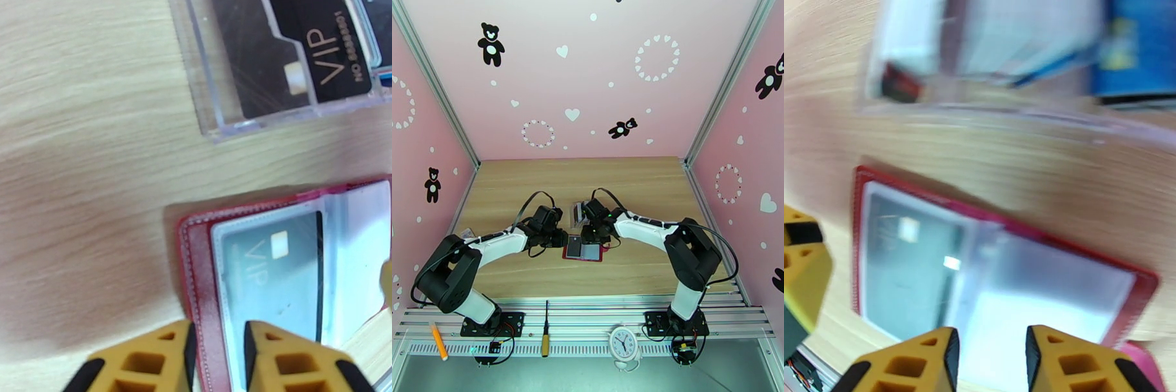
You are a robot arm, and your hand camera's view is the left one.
<question>how much left or right till im lined up with the card holder seen at (194, 264)</question>
<answer>11 millimetres to the left</answer>
<question>In gripper-forward terms, how far away is the card holder seen at (194, 264) from the tips?
(A) 59 millimetres (B) 42 millimetres (C) 30 millimetres (D) 83 millimetres</question>
<answer>C</answer>
